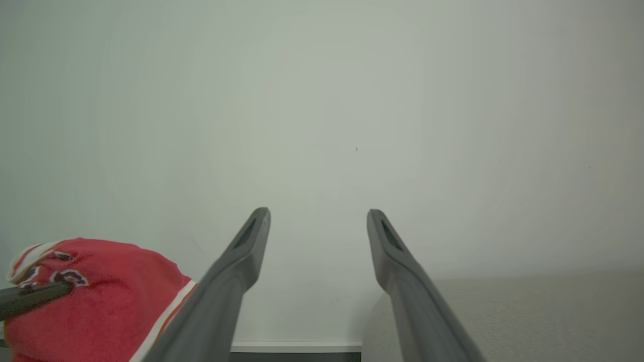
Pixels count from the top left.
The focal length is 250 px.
Estimate depth: the spot at (420,97). Answer in meters. Tell me briefly.
=> Around 0.544 meters.
Camera distance of the spot at (46,137) in meters? Tell me briefly.
=> 0.563 meters from the camera.
checking depth order, the spot at (419,277) or the spot at (430,95) nearer the camera? Tell me briefly.
=> Pretty sure it's the spot at (419,277).
Between the spot at (419,277) and the spot at (130,80), how far is it in meters? Tell me briefly.
=> Roughly 0.701 meters.
